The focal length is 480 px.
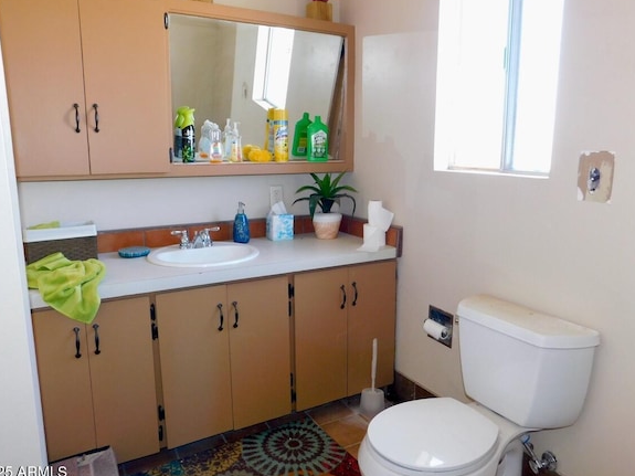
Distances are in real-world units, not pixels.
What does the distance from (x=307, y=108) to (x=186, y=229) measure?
2.90ft

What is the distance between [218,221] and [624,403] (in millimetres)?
1875

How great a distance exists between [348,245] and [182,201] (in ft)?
2.78

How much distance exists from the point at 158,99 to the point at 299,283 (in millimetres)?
989

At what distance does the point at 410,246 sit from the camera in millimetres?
2320

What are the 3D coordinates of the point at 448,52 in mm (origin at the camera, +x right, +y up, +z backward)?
(564, 797, -2054)

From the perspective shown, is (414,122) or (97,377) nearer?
(97,377)

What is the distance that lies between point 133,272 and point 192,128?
0.71 m

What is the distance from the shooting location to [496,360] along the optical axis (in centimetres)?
165

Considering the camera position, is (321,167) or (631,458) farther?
(321,167)

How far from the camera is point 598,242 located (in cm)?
152

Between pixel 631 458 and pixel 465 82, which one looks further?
pixel 465 82

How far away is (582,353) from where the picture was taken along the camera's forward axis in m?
1.51

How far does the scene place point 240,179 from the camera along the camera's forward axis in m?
2.52

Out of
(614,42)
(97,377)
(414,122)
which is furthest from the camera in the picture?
(414,122)

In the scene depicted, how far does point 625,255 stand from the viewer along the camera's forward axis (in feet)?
4.73

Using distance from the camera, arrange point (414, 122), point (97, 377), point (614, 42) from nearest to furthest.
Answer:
point (614, 42), point (97, 377), point (414, 122)

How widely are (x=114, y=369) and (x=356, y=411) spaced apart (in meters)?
1.18

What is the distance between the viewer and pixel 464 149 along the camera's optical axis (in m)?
2.11

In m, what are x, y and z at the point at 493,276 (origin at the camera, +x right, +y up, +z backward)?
(0.70, -0.15, -1.90)

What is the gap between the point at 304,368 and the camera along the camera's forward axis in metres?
2.24

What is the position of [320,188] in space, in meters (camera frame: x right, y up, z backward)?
(0.02, 0.27, -2.59)

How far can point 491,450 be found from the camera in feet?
4.80
